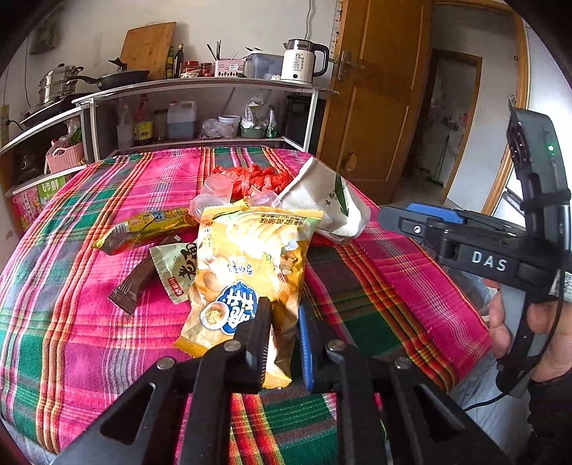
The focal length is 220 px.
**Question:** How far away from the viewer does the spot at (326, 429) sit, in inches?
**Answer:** 3.5 in

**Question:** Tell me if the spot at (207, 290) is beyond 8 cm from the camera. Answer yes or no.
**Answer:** yes

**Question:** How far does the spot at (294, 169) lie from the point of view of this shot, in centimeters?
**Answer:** 40.7 cm

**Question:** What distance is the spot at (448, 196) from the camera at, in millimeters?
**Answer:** 2011 mm

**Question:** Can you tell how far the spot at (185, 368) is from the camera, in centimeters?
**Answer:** 6.6 cm

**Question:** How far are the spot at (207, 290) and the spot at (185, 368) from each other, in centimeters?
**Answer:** 6.8 cm

